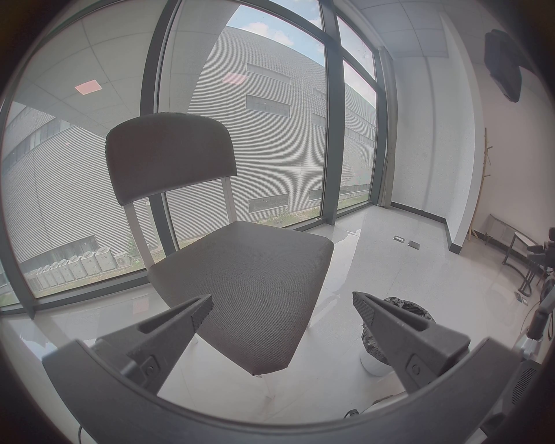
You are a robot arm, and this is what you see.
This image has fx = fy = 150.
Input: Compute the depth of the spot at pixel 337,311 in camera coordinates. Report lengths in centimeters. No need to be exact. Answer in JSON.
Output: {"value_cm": 64}
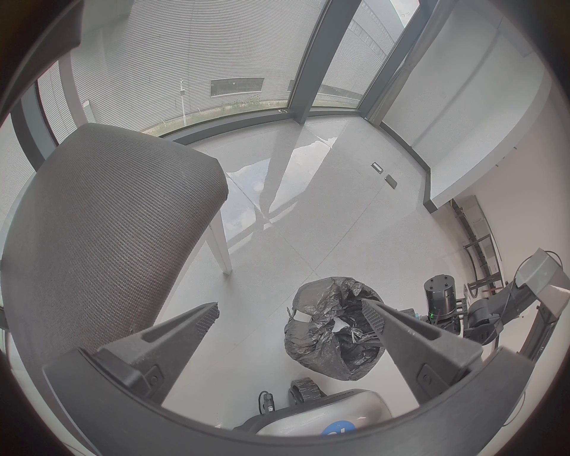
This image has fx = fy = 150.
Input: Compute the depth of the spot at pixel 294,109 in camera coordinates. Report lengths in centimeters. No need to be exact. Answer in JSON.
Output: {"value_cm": 103}
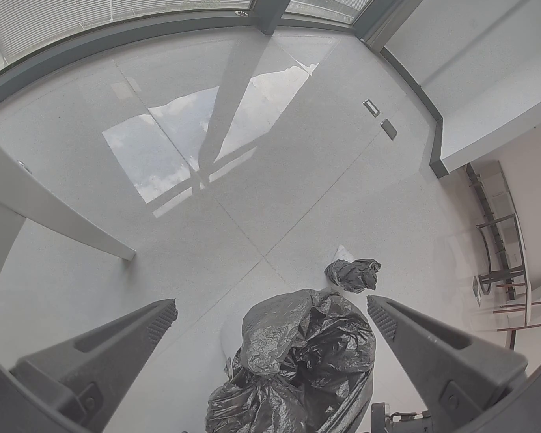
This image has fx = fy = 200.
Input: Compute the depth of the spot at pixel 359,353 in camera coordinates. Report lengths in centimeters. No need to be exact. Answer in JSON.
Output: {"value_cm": 29}
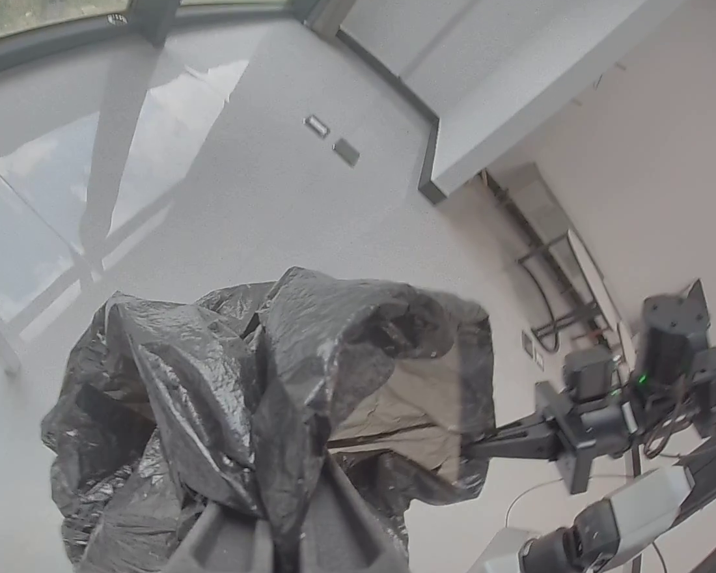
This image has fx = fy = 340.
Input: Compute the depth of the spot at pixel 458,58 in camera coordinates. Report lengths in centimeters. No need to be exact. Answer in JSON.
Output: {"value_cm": 224}
